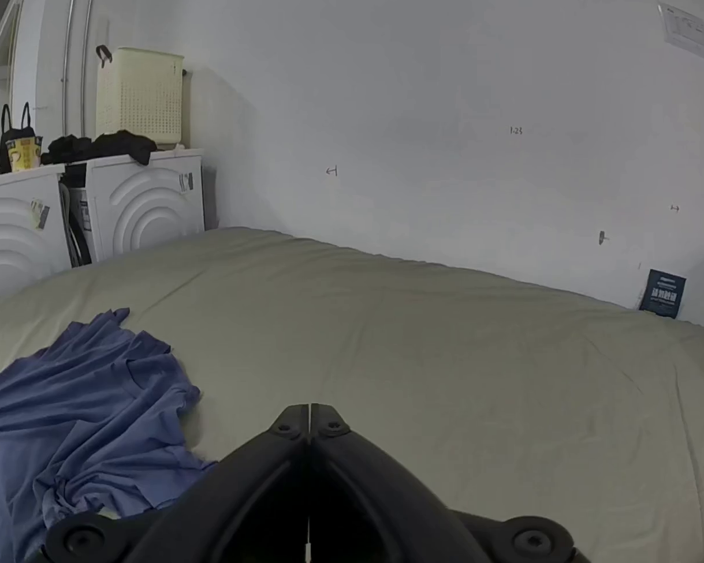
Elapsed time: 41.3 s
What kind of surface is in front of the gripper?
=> It is a wide surface covered with a greenish-beige cloth, next to a plain pale wall.
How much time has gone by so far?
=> 41.3 seconds
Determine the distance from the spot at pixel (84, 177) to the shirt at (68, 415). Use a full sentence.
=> The distance of the spot at pixel (84, 177) from the shirt at (68, 415) is about 89.0 cm.
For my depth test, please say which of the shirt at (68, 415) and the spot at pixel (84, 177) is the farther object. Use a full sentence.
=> Of the shirt at (68, 415) and the spot at pixel (84, 177), the one farther from the camera is the spot at pixel (84, 177).
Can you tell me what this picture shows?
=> A black gripper points over a cloth-covered surface with a rumpled blue garment on the left, while white units topped with a basket and dark cloth stand behind it by a pale wall.
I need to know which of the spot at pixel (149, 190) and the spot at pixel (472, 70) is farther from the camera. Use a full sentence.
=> Of the spot at pixel (149, 190) and the spot at pixel (472, 70), the one with the larger depth is the spot at pixel (149, 190).
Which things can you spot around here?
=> I can see a crumpled blue garment, two white appliance-like units, a cream basket, some dark cloth, a bag, a small dark card with white print and a black gripper.
